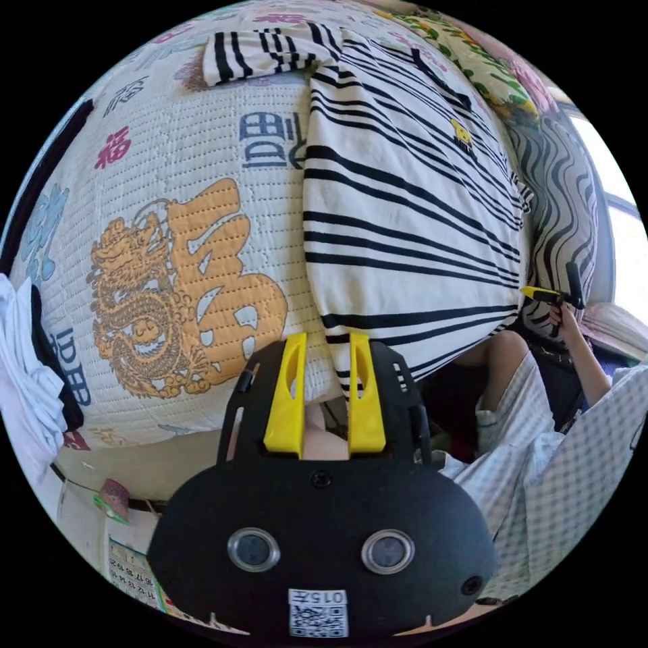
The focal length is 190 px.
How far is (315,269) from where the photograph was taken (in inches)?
5.78

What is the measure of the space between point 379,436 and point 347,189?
168mm

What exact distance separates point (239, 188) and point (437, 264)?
0.748 feet

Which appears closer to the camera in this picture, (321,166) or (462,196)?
(321,166)

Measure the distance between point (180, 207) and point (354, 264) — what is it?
0.15 m

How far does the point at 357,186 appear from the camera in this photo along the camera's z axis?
134mm

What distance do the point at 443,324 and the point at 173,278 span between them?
31.4 cm

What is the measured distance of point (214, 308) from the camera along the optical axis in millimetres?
140

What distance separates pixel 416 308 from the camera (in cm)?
20.9

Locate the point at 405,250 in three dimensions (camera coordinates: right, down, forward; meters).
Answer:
(0.082, -0.085, 0.179)

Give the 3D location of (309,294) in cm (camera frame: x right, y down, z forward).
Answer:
(-1.6, -3.2, 16.4)

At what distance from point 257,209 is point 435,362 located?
28.2cm

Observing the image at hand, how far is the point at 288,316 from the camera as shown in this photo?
0.17 m

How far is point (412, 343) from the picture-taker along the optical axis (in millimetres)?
217

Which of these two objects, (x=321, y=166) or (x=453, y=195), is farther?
(x=453, y=195)

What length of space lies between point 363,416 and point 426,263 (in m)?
0.20

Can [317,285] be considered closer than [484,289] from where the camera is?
Yes

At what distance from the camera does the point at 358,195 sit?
137 mm

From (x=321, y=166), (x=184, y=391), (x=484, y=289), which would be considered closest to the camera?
(x=321, y=166)

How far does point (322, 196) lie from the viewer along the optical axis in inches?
4.94

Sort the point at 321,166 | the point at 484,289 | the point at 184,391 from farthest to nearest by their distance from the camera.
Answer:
the point at 484,289 → the point at 184,391 → the point at 321,166

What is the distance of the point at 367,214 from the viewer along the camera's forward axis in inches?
5.81

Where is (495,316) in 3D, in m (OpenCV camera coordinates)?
(0.378, -0.032, 0.325)
